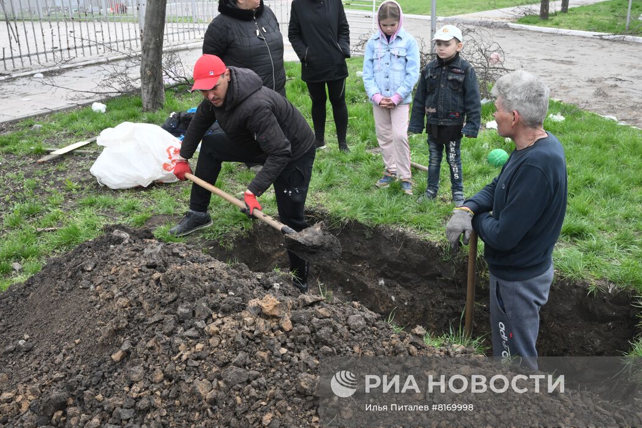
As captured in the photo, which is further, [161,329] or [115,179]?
[115,179]

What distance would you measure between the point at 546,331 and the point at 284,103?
8.62ft

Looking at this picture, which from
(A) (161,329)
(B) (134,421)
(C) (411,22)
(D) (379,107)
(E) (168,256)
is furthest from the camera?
(C) (411,22)

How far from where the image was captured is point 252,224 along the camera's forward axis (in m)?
5.13

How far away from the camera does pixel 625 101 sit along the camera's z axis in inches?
350

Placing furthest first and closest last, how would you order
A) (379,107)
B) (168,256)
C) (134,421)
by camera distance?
(379,107) → (168,256) → (134,421)

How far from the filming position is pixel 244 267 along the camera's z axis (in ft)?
13.1

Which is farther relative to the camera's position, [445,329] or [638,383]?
[445,329]

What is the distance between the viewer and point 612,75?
1089 centimetres

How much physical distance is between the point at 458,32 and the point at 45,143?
558cm

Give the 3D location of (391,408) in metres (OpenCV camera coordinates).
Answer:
(0.33, 0.92, 2.58)

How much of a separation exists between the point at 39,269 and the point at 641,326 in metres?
4.55

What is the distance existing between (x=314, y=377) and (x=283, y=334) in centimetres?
37

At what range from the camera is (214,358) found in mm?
2780

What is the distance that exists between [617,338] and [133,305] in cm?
336

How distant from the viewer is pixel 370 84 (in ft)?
17.6

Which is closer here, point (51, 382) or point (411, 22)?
point (51, 382)

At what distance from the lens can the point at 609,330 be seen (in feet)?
13.1

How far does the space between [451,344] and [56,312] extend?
2559 millimetres

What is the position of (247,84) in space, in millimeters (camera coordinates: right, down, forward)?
(-518, -905, 3772)

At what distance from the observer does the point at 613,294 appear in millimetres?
4002

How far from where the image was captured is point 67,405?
2.67 metres

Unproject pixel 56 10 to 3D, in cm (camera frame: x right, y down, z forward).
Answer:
(-641, -493, 1304)
